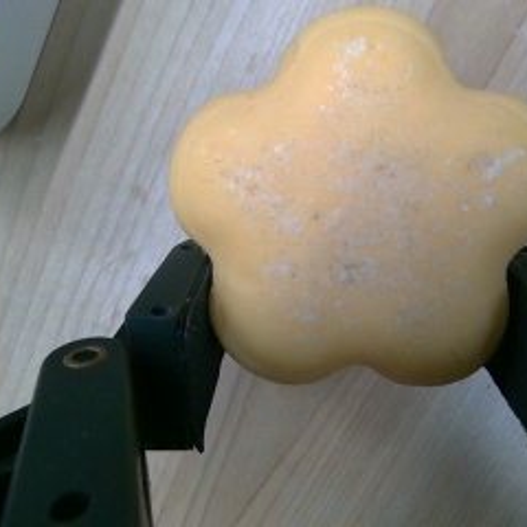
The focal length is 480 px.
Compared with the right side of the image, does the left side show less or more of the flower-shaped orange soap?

less

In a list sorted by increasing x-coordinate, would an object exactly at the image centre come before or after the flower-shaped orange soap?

before

